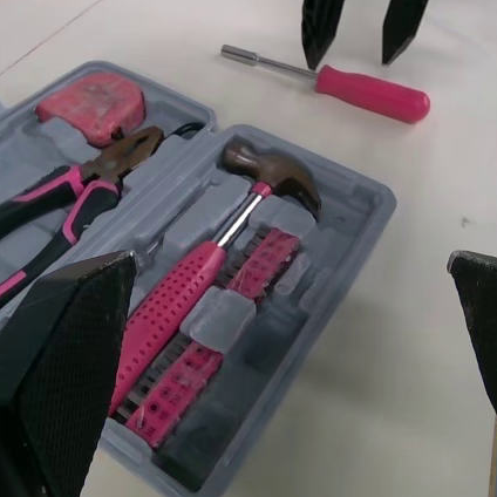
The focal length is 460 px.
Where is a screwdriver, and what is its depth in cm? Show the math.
Pixel: (390, 100)
Edge pixels: (221, 49), (428, 111)
Size in pixels = sqrt((428 - 221)**2 + (111 - 49)**2) = 216 px
Actual size ~ 17.5 cm
Depth = focal length * actual size / size in pixels = 460 * 17.5 / 216 = 37.3 cm
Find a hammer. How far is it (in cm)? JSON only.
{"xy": [279, 174], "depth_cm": 28.2}
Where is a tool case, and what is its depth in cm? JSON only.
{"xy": [179, 196], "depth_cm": 26.9}
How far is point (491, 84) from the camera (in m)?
0.393
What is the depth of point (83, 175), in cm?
27.7
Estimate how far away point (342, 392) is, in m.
0.219
